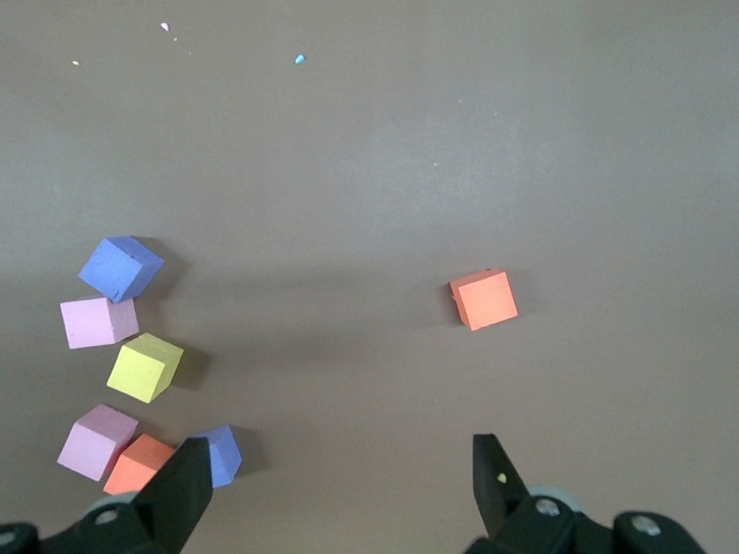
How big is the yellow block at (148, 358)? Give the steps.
Real span ≈ 8.1 cm
Edges: (131, 396), (158, 338)
Span in pixels = sqrt((158 - 131)^2 + (396 - 338)^2) = 64 px
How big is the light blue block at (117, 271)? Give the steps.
Real span ≈ 8.0 cm
Edges: (102, 294), (139, 242)
Span in pixels = sqrt((139 - 102)^2 + (294 - 242)^2) = 64 px
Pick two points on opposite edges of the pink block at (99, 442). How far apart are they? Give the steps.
Real span ≈ 6.8 cm
Edges: (71, 429), (120, 453)
Span in pixels = sqrt((120 - 71)^2 + (453 - 429)^2) = 55 px
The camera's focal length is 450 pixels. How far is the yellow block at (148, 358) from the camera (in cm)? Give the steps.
Distance = focal length * real span / span in pixels = 450 * 8.1 / 64 = 57.0 cm
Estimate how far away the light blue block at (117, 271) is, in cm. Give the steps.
Distance = focal length * real span / span in pixels = 450 * 8.0 / 64 = 56.2 cm
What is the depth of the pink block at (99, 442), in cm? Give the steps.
Distance = focal length * real span / span in pixels = 450 * 6.8 / 55 = 55.6 cm
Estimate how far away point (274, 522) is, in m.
0.663
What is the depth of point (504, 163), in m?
0.593
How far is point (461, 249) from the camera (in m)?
0.608
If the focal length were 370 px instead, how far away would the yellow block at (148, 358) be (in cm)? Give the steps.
Distance = focal length * real span / span in pixels = 370 * 8.1 / 64 = 46.8 cm
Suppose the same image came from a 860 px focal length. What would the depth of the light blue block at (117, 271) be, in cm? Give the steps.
Distance = focal length * real span / span in pixels = 860 * 8.0 / 64 = 107.5 cm
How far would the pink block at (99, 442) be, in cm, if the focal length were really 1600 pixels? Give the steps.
Distance = focal length * real span / span in pixels = 1600 * 6.8 / 55 = 197.8 cm
